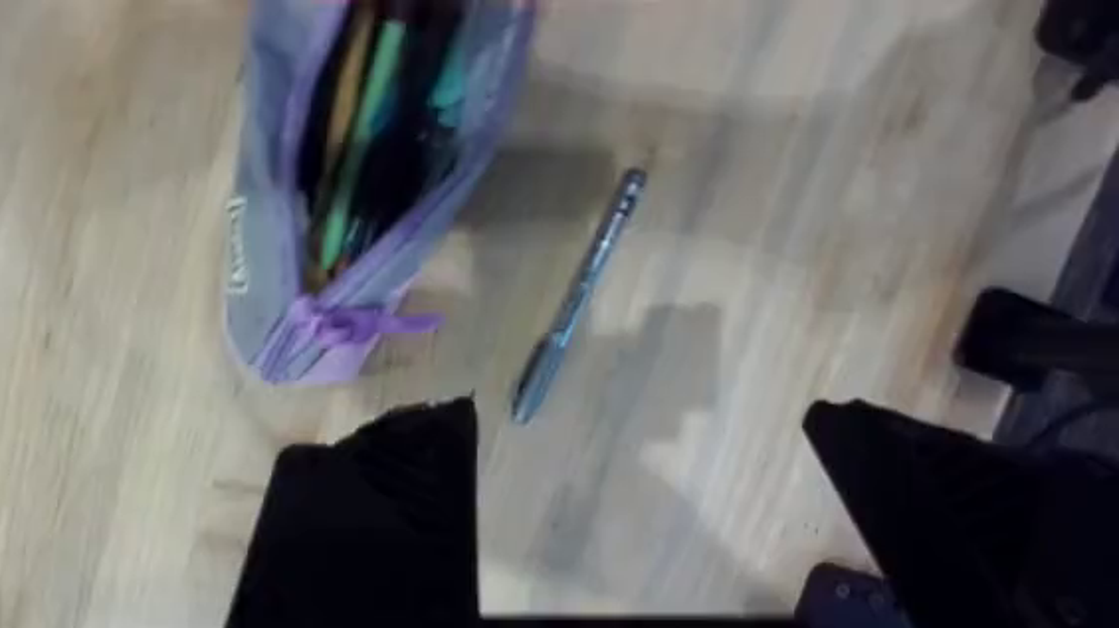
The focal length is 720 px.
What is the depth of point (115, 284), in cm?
37.0
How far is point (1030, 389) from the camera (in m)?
0.395
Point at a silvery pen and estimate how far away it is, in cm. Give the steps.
Location: (575, 298)
Edge pixels: (515, 420), (640, 171)
Span in the image = √((640 − 515)² + (420 − 171)²) = 279 px
True span ≈ 14.4 cm
Depth = focal length × true span / span in the image = 720 × 14.4 / 279 = 37.2 cm
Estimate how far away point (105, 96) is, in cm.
35.7
